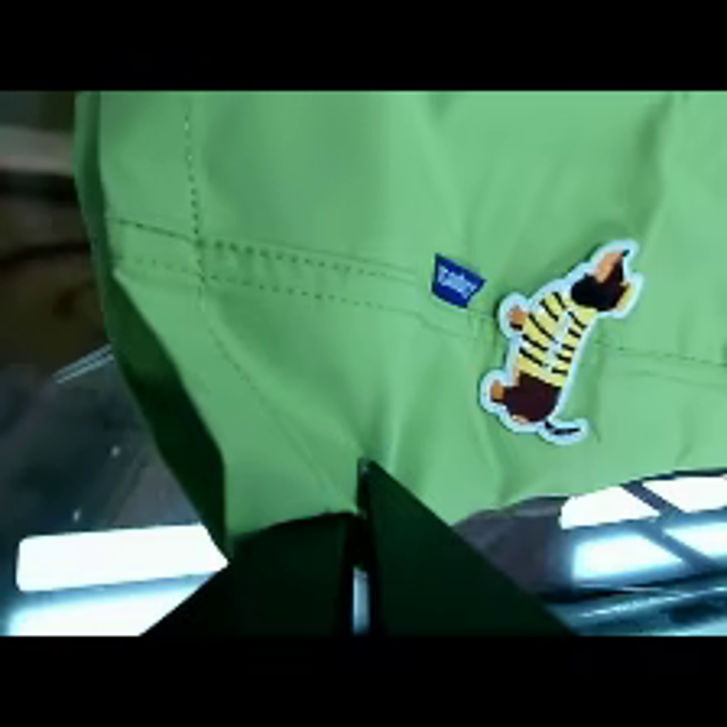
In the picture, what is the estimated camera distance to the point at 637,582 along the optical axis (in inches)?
12.79

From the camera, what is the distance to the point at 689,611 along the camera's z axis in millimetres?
347

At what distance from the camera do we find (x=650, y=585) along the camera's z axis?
330 mm

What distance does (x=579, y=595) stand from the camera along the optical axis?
1.022 ft

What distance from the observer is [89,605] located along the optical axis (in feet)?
0.730

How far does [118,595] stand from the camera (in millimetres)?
225
